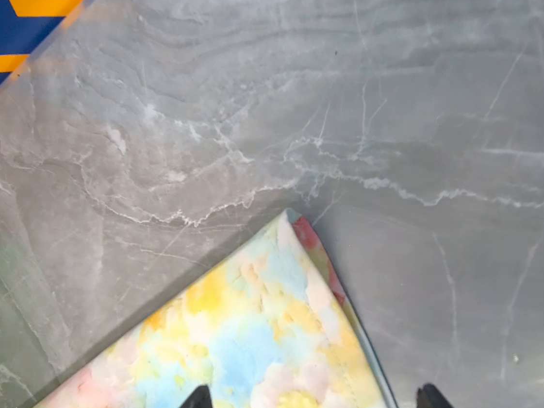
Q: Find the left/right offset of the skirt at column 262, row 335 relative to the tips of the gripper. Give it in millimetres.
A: Roughly 23 mm left.
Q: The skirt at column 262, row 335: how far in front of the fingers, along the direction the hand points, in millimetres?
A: 53 mm in the pointing direction.
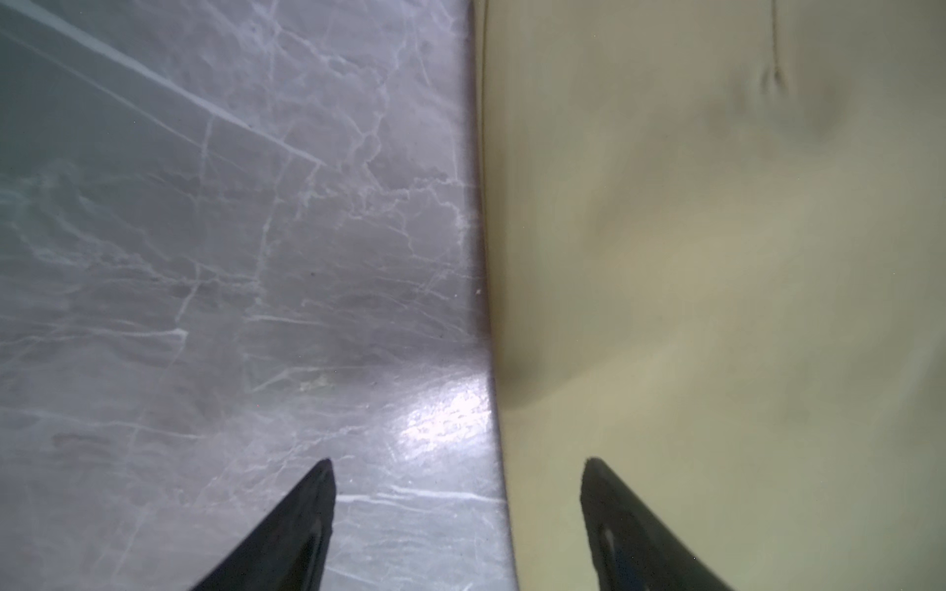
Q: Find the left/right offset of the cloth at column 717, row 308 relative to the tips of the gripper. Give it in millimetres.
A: Roughly 100 mm right.
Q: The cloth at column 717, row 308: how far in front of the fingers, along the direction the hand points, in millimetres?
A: 48 mm in the pointing direction.
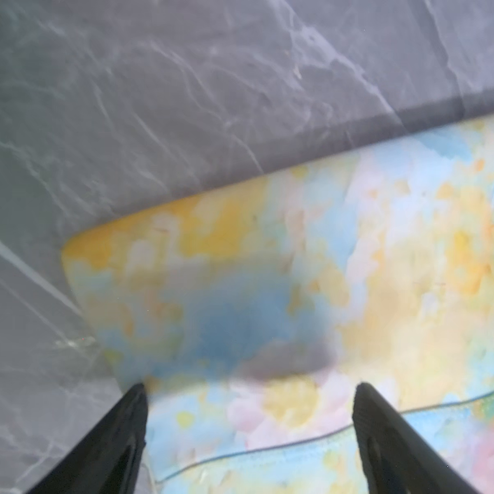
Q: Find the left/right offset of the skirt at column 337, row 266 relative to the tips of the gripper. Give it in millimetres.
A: Roughly 32 mm right.
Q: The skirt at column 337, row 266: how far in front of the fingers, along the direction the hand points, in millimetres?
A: 26 mm in the pointing direction.
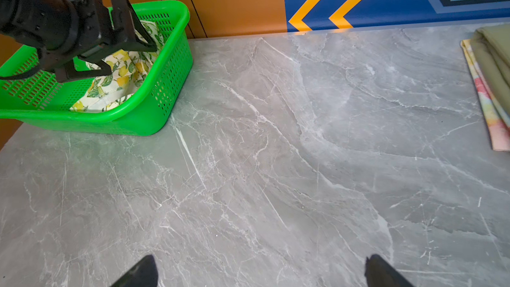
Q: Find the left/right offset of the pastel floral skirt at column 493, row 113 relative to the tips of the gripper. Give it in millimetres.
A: Roughly 299 mm right.
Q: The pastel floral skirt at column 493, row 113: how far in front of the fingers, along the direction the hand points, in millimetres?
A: 195 mm in the pointing direction.
